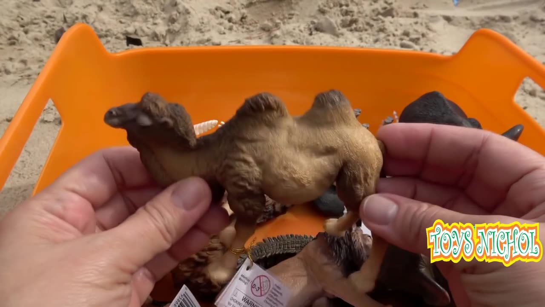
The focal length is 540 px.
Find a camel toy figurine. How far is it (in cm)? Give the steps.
Position in the image: (262, 161)
Opposite edges: (105, 122), (374, 188)
Size in pixels = sqrt((374 - 105)^2 + (188 - 122)^2) = 277 px
Actual size: about 13.5 cm
Distance from the camera = focal length * actual size / size in pixels = 540 * 13.5 / 277 = 26.3 cm
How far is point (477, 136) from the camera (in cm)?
30.2
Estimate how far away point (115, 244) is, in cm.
24.0
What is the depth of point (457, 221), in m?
0.240
